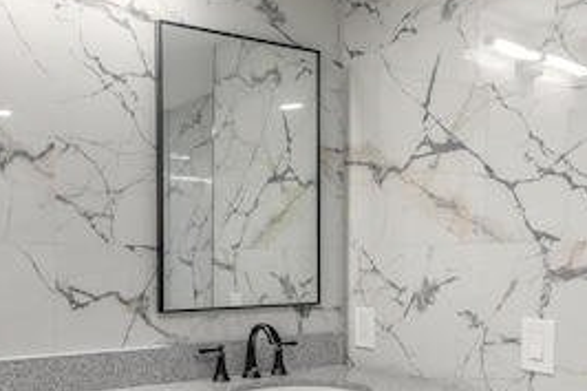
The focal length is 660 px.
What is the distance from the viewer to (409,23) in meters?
2.32

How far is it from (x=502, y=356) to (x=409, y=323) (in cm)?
34

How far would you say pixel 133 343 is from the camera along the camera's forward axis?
6.30ft

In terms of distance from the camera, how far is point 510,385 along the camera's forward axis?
1.92m

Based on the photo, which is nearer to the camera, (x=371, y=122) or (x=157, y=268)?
(x=157, y=268)

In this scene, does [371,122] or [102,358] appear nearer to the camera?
[102,358]

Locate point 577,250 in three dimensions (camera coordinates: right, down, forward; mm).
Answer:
(702, 150, 1808)

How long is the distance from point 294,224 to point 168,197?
0.50 meters

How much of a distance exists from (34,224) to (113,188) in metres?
0.26

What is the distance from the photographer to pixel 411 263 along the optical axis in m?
2.22

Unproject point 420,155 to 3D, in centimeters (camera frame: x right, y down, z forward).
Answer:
(39, -12, 223)

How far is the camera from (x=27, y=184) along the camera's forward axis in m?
1.76

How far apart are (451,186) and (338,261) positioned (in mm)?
521

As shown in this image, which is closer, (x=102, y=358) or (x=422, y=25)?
(x=102, y=358)

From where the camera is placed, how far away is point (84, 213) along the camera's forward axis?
1.86 meters

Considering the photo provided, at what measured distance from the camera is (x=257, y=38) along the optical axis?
2.32m

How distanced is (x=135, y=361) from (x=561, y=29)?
146 centimetres

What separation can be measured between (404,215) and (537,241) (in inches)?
18.4

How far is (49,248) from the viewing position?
1.78m

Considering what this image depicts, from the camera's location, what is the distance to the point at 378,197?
2.36m

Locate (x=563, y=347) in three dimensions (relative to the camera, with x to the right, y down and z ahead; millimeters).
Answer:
(686, 403, 1815)
